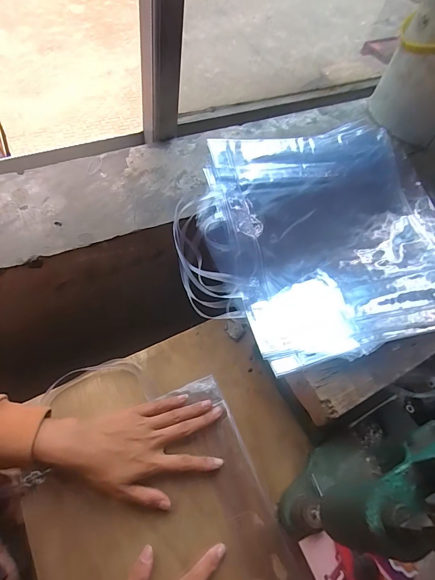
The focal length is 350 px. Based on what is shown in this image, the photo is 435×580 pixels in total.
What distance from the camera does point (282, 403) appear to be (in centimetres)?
45.8

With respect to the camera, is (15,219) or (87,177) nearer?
(15,219)

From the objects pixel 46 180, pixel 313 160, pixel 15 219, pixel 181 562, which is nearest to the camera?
pixel 181 562

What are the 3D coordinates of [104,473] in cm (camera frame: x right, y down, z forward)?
(-11.5, 18.4, 35.9)

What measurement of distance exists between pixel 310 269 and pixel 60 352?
15.75 inches

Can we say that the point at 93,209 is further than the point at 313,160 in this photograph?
No

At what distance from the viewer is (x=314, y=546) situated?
14.02 inches

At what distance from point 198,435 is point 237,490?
0.068 meters

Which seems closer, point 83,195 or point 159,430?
point 159,430

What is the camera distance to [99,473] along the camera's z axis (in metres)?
0.358

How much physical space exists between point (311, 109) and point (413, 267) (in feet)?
1.066

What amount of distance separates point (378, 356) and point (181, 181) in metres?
0.332

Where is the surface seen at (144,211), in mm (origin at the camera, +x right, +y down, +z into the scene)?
(-97, -104, 451)

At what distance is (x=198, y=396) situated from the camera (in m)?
0.431

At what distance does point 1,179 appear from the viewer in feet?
1.452

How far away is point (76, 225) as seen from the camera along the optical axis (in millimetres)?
425

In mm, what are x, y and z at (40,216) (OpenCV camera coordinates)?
(-224, -94, 424)

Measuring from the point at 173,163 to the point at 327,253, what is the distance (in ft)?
0.831

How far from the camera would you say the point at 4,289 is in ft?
1.341

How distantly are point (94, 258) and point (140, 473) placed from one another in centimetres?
25.3

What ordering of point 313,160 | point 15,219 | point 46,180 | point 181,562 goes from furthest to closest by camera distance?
1. point 313,160
2. point 46,180
3. point 15,219
4. point 181,562

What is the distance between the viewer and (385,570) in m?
0.356

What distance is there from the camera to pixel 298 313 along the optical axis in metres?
0.408
